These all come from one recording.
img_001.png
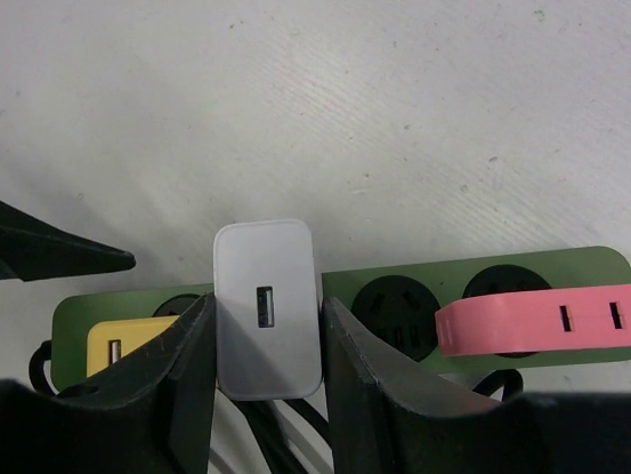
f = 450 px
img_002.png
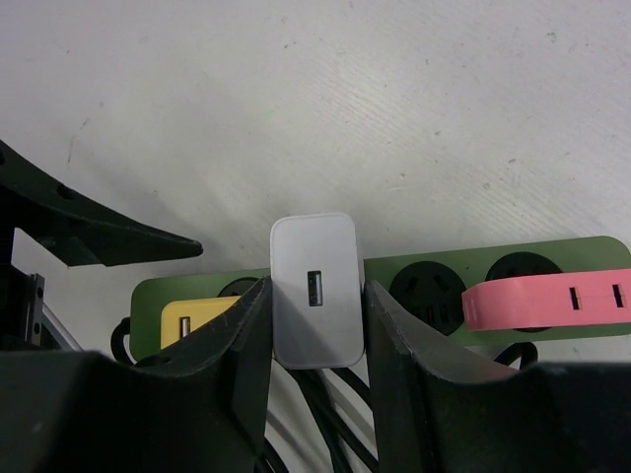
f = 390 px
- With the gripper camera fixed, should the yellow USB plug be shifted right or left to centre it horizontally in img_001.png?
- right
